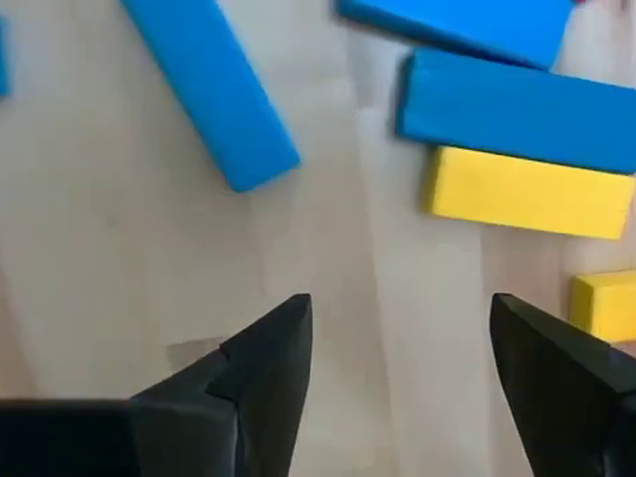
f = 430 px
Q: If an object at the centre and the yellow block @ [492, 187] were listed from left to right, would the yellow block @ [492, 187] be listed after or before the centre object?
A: after
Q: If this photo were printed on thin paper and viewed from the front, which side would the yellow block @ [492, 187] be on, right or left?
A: right
